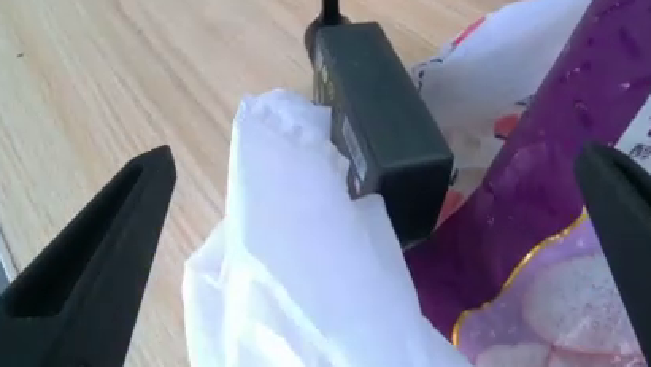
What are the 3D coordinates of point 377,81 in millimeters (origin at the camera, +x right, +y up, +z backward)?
(23, 45, -232)

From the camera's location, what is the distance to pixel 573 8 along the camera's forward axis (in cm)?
24.3

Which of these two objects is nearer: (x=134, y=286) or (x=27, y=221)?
(x=134, y=286)

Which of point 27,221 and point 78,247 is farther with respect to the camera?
point 27,221

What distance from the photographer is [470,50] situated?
0.270 m

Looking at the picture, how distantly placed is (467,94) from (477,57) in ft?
0.064

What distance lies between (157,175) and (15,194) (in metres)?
0.197

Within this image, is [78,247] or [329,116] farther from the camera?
[329,116]

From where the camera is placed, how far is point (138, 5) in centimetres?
37.8

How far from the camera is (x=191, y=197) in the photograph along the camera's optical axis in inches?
10.36

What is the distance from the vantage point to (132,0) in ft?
1.250

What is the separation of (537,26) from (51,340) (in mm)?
251

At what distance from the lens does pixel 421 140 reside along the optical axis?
0.208 metres

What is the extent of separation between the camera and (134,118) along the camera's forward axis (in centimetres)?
30.0

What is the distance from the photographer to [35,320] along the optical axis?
0.242ft

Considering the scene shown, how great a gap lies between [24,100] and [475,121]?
263 mm

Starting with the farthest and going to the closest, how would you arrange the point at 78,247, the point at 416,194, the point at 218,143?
the point at 218,143 > the point at 416,194 > the point at 78,247

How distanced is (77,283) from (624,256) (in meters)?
0.096

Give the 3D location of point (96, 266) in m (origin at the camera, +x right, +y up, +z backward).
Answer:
(-0.037, -0.013, -0.084)

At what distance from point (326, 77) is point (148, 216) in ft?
0.506

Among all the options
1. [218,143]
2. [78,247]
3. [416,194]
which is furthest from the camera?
[218,143]

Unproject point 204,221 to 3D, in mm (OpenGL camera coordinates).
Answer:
(-59, -19, -253)

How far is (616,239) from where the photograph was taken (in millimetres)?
99
